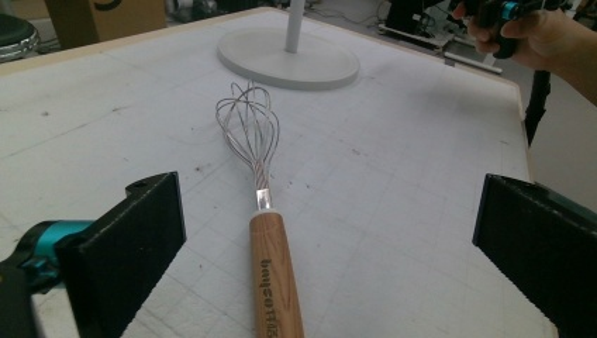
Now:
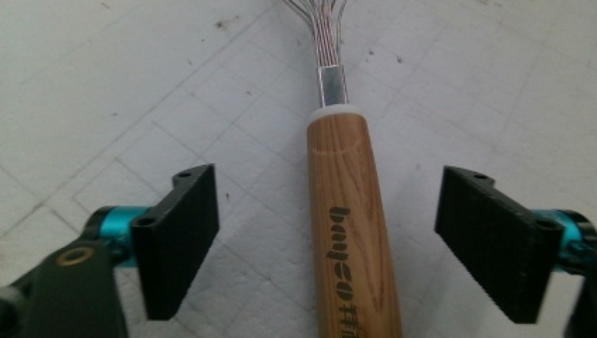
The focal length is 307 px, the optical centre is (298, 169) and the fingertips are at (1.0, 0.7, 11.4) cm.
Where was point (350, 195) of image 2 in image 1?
[271, 252]
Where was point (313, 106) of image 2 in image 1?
[254, 213]
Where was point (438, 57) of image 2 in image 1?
[331, 183]
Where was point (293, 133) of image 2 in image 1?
[242, 229]
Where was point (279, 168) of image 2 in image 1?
[233, 249]
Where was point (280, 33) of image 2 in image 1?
[235, 173]
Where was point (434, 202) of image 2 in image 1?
[329, 264]
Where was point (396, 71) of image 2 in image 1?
[305, 192]
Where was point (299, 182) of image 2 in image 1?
[245, 256]
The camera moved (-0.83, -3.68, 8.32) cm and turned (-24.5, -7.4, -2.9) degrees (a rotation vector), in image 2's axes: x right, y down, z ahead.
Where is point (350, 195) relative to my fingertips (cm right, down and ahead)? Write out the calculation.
Match in image 1: (271, 252)
Lens distortion: small
Without the rotation = (271, 252) rotated by (24.5, 7.4, 2.9) degrees = (311, 118)
Disparity in y = 118 - 195 = -77 px
Pixels from centre = 118 - 169 = -51 px
Depth = (focal length × move down - pixels from centre × move ahead) / disparity = (307 × (-3.68) - (-51) × 8.32) / (-77) = (-1129.76 - (-424.32)) / (-77) = -705.44 / (-77) = 9.2 cm
Right of the camera = (x - centre x) × depth / focal length = (350 - 298) × 9.2 / 307 = 1.6 cm
Down from the camera = (y - centre y) × depth / focal length = (195 - 169) × 9.2 / 307 = 0.8 cm
From the fingertips = (right, down, depth) - fingertips = (1.6, 0.8, 9.2) - (1.0, 0.7, 11.4) = (0.6, 0.1, -2.2) cm
Is that point where the fingertips would close? yes
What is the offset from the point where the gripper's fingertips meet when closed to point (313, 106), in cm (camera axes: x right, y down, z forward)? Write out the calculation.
Match in image 1: (254, 213)
Lens distortion: small
Without the rotation = (254, 213) rotated by (24.5, 7.4, 2.9) degrees = (295, 78)
Disparity in y = 78 - 106 = -28 px
Pixels from centre = 78 - 169 = -91 px
Depth = (focal length × move down - pixels from centre × move ahead) / disparity = (307 × (-3.68) - (-91) × 8.32) / (-28) = (-1129.76 - (-757.12)) / (-28) = -372.64 / (-28) = 13.3 cm
Right of the camera = (x - centre x) × depth / focal length = (313 - 298) × 13.3 / 307 = 0.6 cm
Down from the camera = (y - centre y) × depth / focal length = (106 - 169) × 13.3 / 307 = -2.7 cm
From the fingertips = (right, down, depth) - fingertips = (0.6, -2.7, 13.3) - (1.0, 0.7, 11.4) = (-0.4, -3.4, 1.9) cm
Is that point where the fingertips would close? no
